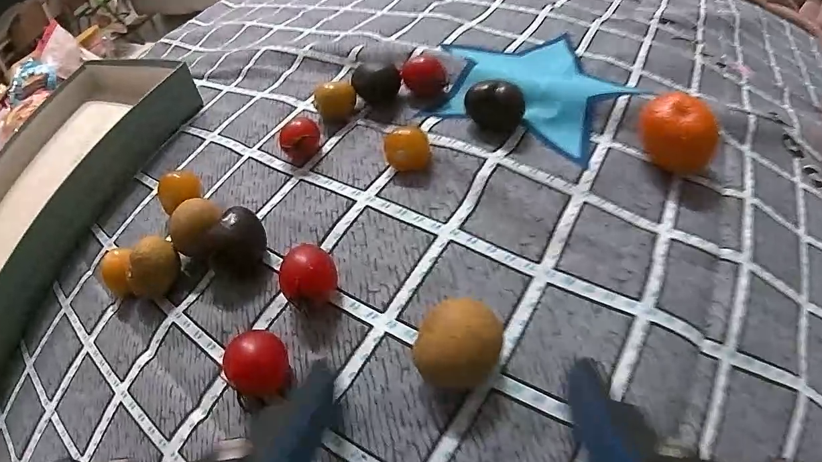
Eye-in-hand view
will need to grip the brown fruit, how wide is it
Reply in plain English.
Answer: Just about 0.024 m.
